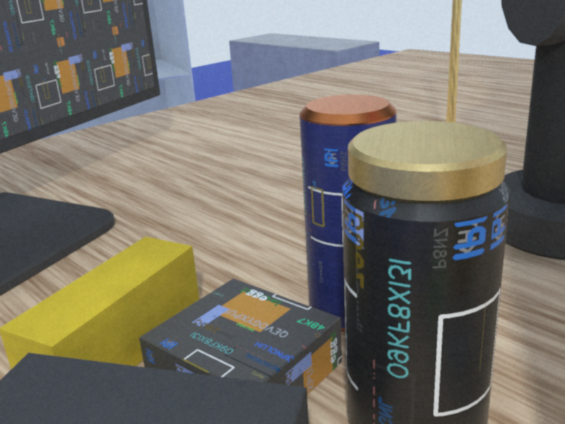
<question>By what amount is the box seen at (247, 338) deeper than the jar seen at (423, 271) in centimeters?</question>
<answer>8.8 cm.</answer>
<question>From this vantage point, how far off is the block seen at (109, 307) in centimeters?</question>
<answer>31.7 cm.</answer>
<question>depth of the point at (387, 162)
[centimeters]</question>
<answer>21.7 cm.</answer>
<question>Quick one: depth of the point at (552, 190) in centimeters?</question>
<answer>43.0 cm.</answer>
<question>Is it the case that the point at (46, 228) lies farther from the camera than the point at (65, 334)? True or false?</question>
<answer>True.</answer>
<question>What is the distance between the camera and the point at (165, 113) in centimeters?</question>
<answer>89.8 cm.</answer>
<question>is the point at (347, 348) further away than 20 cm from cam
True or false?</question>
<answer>True.</answer>
